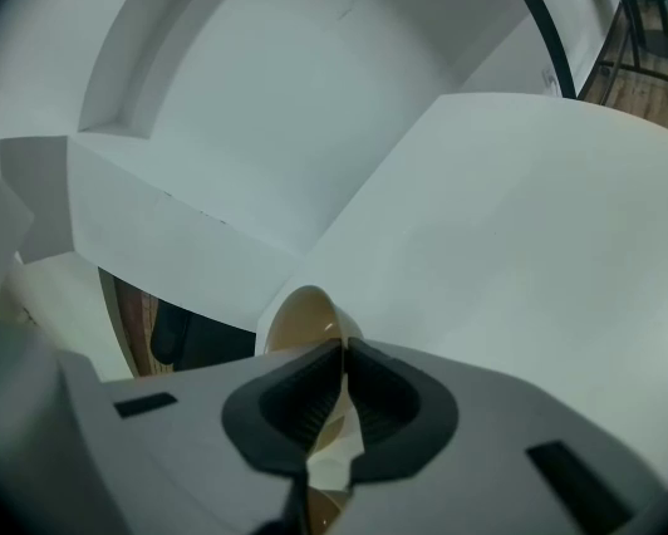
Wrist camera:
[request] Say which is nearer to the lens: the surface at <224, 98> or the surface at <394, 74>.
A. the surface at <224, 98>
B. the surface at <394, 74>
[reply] A
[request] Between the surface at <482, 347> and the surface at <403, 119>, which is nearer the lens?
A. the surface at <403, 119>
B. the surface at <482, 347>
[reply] B
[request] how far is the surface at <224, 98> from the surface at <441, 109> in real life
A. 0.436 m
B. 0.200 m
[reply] A
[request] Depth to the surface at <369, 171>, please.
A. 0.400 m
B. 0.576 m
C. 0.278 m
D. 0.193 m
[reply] A
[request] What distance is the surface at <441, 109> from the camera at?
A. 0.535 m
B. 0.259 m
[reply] B
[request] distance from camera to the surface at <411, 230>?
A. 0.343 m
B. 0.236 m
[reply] B
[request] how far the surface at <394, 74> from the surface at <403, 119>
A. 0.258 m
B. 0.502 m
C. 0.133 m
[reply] C
